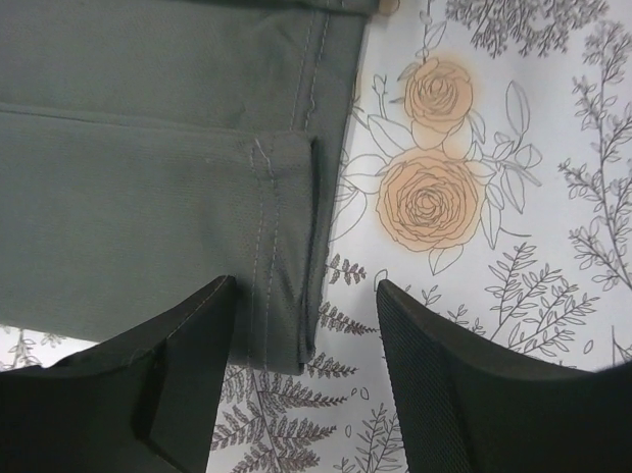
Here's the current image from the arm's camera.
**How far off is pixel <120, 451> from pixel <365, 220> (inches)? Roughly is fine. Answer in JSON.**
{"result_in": 5}

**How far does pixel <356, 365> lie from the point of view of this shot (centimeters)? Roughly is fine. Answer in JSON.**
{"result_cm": 16}

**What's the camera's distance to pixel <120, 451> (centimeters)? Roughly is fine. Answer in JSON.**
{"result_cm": 6}

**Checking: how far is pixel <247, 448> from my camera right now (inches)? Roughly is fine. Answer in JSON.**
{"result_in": 6}

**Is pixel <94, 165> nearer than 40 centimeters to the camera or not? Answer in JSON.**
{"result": true}

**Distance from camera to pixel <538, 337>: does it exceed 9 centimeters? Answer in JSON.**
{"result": true}

